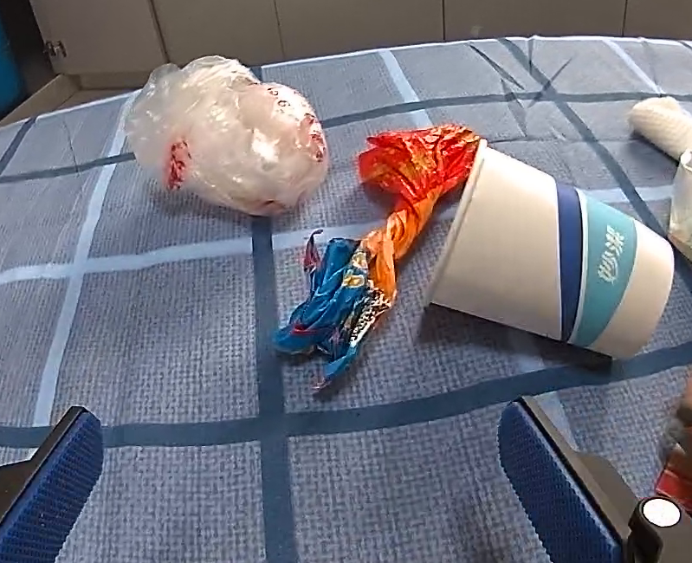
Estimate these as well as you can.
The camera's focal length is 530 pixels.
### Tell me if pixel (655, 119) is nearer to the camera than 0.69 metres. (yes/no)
yes

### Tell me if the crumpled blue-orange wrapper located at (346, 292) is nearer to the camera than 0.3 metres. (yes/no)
yes

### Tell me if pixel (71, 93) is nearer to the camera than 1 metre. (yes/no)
no

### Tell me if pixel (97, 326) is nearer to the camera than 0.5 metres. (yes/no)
yes

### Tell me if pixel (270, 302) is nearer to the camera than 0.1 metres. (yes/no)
no

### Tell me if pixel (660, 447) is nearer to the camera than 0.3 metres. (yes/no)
yes

